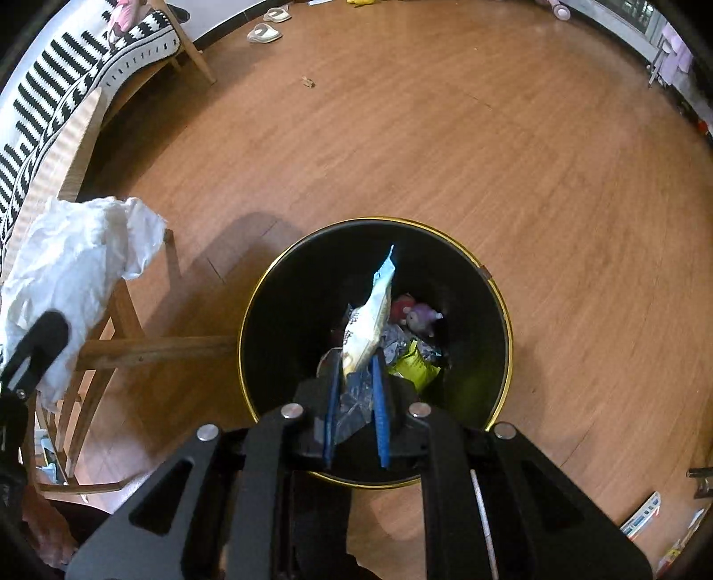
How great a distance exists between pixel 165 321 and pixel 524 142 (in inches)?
38.99

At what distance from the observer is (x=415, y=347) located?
375mm

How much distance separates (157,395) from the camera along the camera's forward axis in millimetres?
513

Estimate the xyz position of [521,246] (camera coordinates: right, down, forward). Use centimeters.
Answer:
(32.0, -9.1, 46.2)

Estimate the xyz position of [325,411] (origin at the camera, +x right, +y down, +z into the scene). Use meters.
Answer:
(-0.010, 0.037, 0.079)

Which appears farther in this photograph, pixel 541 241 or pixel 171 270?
pixel 171 270

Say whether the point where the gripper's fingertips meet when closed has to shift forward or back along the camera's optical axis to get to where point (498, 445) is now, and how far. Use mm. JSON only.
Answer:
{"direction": "back", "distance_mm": 72}

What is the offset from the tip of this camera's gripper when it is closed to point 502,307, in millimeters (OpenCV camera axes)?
(122, -24, 81)

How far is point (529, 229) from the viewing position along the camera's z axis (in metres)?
0.47

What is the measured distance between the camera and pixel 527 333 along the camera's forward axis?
42.7 centimetres

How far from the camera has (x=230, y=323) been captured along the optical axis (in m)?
0.52

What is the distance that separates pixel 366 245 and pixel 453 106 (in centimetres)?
57.0

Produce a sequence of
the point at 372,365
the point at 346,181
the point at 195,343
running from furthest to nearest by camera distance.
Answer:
the point at 346,181
the point at 195,343
the point at 372,365

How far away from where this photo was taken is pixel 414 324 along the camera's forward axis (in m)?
0.39

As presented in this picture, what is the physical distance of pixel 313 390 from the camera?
0.09 meters

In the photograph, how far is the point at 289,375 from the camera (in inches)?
12.51

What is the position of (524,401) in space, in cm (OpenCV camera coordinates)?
(30.3, 19.7, 40.3)

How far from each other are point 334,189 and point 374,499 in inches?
24.46

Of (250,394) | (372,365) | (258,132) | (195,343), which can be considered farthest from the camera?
(258,132)

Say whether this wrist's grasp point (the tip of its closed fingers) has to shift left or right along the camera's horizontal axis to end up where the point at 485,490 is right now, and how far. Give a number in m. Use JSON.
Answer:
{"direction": "right", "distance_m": 0.034}

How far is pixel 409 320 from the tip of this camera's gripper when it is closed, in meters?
0.28

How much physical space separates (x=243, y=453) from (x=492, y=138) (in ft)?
2.34

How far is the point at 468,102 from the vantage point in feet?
1.83

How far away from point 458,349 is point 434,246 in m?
0.16

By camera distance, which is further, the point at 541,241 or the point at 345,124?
the point at 345,124

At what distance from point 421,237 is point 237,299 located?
1.392ft

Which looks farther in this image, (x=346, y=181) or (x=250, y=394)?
(x=346, y=181)
